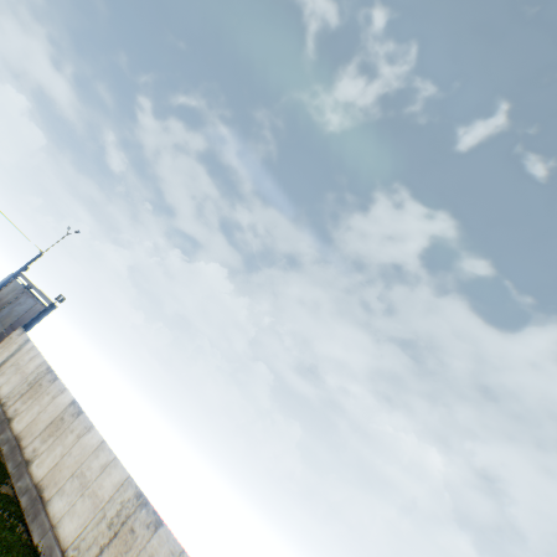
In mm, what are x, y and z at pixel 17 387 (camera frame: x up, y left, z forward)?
(-5908, 14513, 21141)

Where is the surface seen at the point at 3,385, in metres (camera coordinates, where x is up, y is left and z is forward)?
(-5.99, 15.90, 21.82)

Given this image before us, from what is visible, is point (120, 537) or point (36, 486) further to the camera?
point (36, 486)

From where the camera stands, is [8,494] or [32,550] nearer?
[32,550]

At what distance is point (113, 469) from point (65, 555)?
277cm

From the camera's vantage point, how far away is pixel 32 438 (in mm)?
17973

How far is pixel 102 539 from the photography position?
44.4 feet

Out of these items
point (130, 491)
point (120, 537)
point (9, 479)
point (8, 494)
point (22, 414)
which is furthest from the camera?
point (22, 414)

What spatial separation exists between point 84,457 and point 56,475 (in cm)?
130

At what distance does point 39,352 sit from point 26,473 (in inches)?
323

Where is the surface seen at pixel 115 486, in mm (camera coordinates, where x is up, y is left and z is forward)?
(-7476, 6064, 14738)

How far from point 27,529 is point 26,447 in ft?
12.5

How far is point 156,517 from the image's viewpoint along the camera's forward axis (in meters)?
13.4

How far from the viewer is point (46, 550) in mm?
13882

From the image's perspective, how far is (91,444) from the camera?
16529 millimetres

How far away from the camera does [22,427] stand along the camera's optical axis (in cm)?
1874

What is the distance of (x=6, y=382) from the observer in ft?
71.8

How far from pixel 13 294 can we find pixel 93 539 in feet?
80.0

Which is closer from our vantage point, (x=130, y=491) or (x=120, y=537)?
(x=120, y=537)

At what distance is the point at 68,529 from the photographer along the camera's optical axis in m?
14.2

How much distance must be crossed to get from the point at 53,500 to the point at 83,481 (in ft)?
4.23

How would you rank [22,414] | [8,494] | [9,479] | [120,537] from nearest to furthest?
[120,537] < [8,494] < [9,479] < [22,414]

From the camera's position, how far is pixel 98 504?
47.5ft
